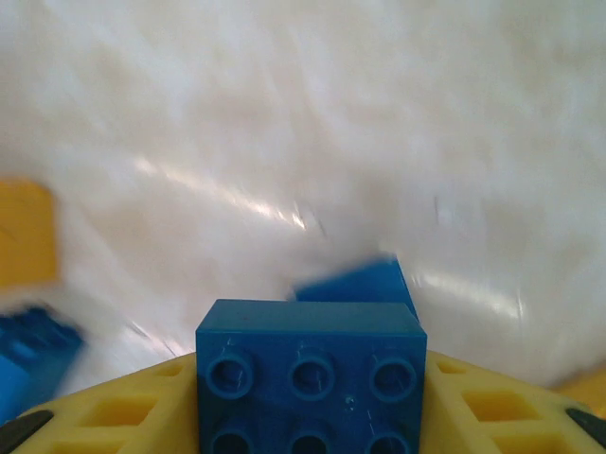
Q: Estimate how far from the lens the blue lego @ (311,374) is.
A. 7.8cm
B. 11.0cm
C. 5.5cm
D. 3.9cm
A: A. 7.8cm
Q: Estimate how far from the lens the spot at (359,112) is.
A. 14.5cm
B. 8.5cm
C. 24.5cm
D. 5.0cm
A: A. 14.5cm
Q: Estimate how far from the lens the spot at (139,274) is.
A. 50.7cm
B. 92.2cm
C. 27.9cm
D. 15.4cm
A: D. 15.4cm
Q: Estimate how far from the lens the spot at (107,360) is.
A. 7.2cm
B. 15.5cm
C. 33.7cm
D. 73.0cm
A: B. 15.5cm
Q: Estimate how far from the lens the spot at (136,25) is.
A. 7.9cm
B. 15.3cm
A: B. 15.3cm
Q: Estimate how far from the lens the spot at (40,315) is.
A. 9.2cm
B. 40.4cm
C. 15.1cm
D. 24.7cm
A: C. 15.1cm
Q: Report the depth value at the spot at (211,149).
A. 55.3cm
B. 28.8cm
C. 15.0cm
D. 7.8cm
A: C. 15.0cm
